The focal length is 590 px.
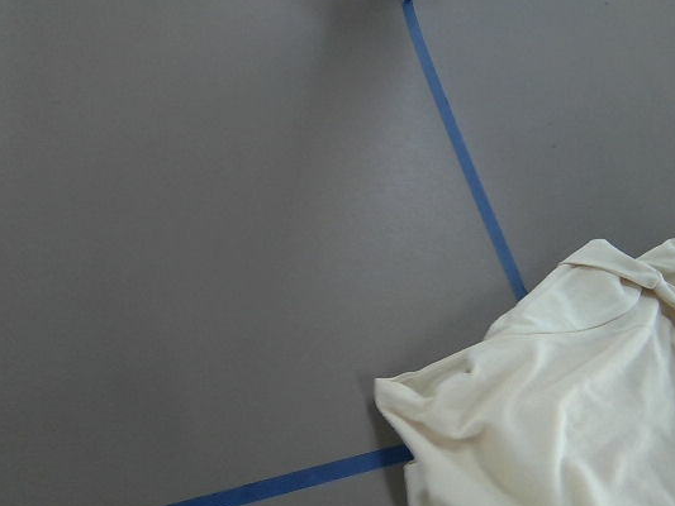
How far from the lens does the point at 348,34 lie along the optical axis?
0.483 metres

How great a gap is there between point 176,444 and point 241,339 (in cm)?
7.1

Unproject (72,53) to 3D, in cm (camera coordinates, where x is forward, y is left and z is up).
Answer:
(43.6, 19.4, 14.6)

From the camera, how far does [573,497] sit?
1.018 ft

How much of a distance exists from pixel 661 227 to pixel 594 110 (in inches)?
4.34

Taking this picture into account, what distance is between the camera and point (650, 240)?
446 millimetres

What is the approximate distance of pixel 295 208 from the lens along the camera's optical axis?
0.412 meters

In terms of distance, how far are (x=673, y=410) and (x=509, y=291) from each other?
0.123m

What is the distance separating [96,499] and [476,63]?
17.41 inches

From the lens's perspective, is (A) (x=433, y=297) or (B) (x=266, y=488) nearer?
(B) (x=266, y=488)

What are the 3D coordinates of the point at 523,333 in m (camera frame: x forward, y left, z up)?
(0.369, -0.117, -0.051)

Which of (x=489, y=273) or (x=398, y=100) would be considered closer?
(x=489, y=273)

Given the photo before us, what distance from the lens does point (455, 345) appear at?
0.392 m

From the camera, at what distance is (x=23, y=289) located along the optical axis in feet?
1.204

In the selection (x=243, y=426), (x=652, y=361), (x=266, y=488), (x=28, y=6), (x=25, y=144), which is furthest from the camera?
(x=28, y=6)

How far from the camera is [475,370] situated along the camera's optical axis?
348mm

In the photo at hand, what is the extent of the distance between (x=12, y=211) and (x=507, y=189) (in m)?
0.363

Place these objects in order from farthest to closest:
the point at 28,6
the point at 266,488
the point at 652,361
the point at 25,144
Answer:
the point at 28,6, the point at 25,144, the point at 652,361, the point at 266,488

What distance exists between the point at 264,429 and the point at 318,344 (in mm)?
61

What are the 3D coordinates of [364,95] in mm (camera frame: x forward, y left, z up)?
(464, -21, 124)

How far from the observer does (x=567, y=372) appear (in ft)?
1.164

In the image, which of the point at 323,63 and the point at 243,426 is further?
the point at 323,63

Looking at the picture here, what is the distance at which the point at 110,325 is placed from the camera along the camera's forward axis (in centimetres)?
36.0
